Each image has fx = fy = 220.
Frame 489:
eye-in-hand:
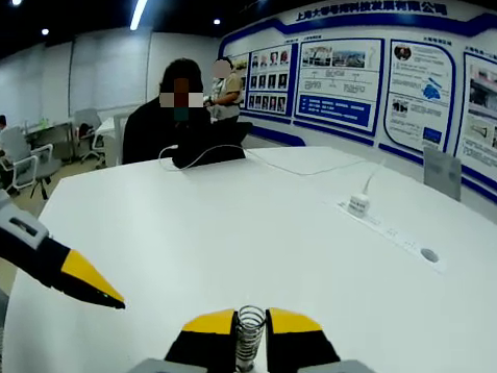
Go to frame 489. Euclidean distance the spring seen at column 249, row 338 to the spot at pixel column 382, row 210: 44.7 cm
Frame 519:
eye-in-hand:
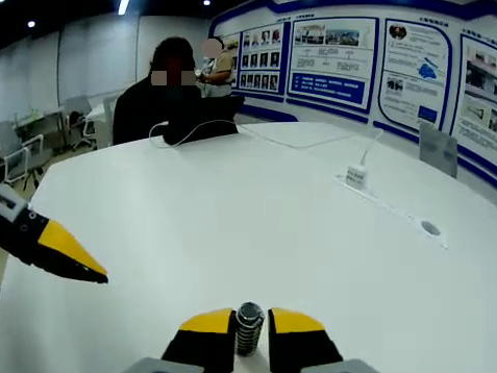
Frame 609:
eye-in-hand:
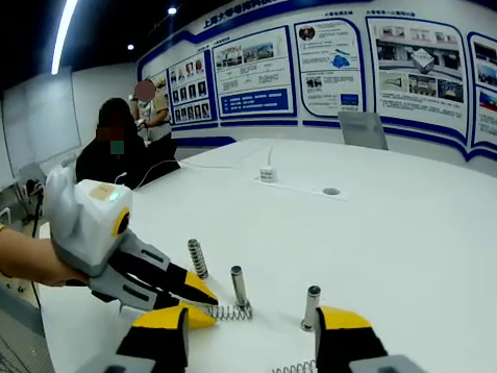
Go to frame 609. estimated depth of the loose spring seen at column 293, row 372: 13.8 cm
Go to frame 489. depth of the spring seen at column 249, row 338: 10.4 cm
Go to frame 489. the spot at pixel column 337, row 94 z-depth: 220.6 cm
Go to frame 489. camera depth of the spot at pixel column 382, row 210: 43.0 cm
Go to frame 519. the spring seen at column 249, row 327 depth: 10.0 cm
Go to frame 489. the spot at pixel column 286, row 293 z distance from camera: 21.2 cm
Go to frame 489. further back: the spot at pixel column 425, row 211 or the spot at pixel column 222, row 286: The spot at pixel column 425, row 211
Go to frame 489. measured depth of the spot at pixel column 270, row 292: 21.3 cm
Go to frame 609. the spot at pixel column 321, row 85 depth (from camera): 199.1 cm
